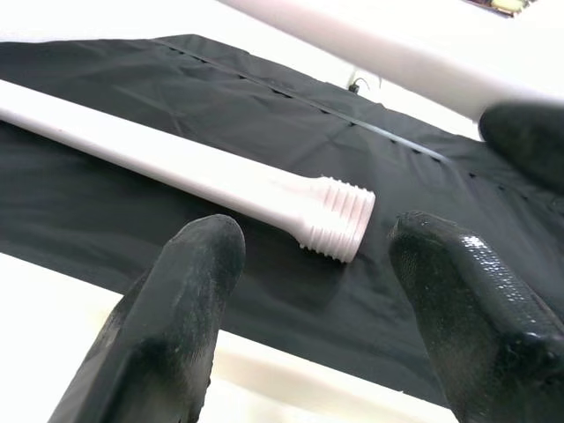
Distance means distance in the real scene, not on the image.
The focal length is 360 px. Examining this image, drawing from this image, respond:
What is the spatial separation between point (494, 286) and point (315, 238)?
160 millimetres

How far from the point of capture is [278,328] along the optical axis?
182mm

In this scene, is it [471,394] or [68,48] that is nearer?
[471,394]

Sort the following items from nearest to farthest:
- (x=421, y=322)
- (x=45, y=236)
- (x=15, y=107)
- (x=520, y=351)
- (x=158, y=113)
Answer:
(x=520, y=351), (x=421, y=322), (x=45, y=236), (x=15, y=107), (x=158, y=113)

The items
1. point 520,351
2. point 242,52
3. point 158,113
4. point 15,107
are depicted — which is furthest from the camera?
point 242,52

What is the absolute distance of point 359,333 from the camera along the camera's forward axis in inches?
7.46

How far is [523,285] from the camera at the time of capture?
0.063 m

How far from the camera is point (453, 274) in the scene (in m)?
0.069

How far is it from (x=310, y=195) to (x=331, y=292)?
0.200 ft

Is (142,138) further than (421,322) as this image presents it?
Yes

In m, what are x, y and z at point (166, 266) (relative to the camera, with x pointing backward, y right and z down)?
(-0.067, -0.022, 0.011)

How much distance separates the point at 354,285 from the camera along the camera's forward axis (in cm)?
21.6

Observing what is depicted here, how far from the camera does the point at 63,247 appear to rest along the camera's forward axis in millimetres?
188

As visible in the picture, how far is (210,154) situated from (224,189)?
0.025m

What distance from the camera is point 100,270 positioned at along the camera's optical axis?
0.182 metres

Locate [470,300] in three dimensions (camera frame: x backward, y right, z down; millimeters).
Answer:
(-64, 33, 16)

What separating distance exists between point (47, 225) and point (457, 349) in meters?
0.212

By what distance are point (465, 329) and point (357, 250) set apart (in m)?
0.177

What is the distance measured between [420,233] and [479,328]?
27 mm

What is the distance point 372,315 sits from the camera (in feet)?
0.660

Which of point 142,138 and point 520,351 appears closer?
point 520,351

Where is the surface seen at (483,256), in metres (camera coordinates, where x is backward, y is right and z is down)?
(-0.069, 0.038, 0.009)

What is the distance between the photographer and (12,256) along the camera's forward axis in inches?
7.09
